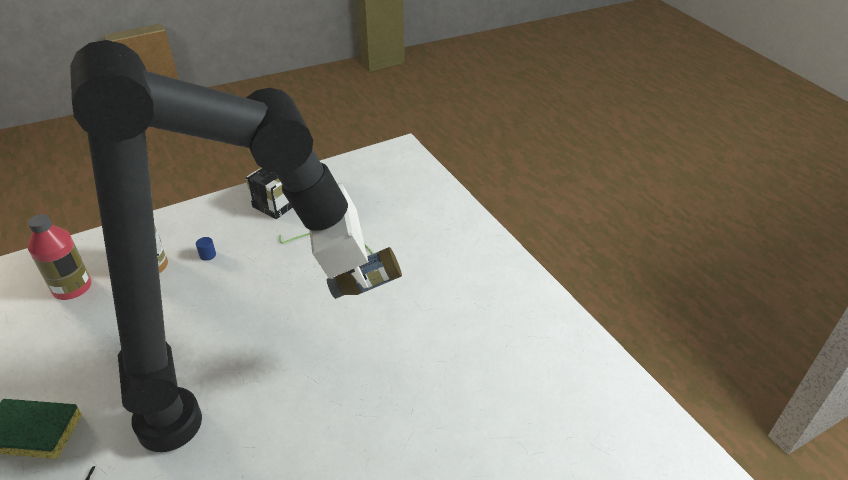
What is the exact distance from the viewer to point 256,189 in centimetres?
124.5

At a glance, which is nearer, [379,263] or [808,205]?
[379,263]

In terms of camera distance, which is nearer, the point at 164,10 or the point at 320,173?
the point at 320,173

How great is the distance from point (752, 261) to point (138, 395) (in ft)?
7.308

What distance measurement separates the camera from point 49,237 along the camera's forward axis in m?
1.042

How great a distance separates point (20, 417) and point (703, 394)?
69.68 inches

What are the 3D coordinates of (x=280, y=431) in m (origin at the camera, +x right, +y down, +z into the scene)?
(-0.199, 0.266, 0.922)

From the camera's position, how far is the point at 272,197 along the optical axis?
48.40 inches

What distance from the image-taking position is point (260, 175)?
4.090 ft

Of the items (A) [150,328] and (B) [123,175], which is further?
(A) [150,328]

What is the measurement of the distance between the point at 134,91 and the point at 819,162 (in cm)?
303.4

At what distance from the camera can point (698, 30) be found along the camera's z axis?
388.3cm

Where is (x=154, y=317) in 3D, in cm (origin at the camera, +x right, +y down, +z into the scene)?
(-31.3, 9.0, 77.2)

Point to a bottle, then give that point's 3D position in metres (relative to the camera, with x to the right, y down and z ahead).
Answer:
[372,274], at (-0.068, 0.045, 0.871)

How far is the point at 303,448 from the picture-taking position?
35.51 inches

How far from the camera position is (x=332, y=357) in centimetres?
101.8

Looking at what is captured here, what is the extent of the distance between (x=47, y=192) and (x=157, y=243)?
6.399ft

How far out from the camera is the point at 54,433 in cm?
89.1

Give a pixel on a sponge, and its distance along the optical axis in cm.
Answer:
(36, 427), 89.8 cm
